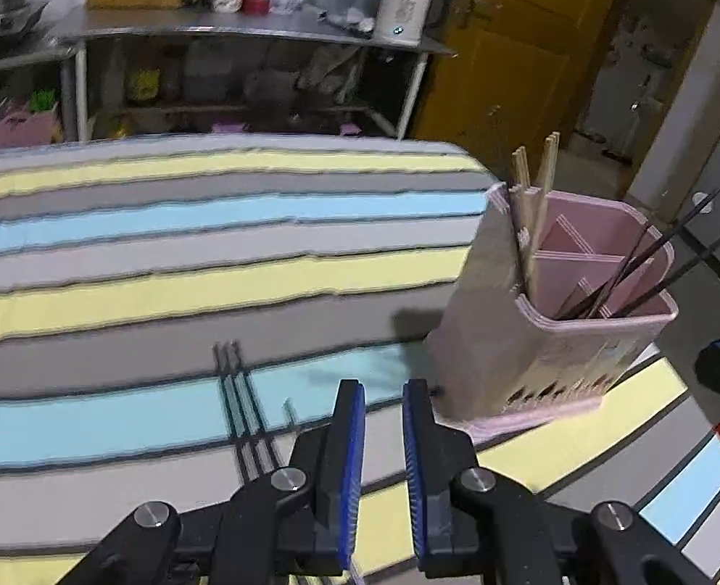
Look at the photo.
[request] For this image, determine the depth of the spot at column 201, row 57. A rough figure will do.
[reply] 125 cm
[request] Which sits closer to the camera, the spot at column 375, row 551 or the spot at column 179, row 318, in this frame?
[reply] the spot at column 375, row 551
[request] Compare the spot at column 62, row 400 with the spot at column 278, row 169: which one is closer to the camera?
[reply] the spot at column 62, row 400
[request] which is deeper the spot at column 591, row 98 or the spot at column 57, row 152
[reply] the spot at column 591, row 98
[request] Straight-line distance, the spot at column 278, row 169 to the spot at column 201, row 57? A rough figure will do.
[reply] 107 cm
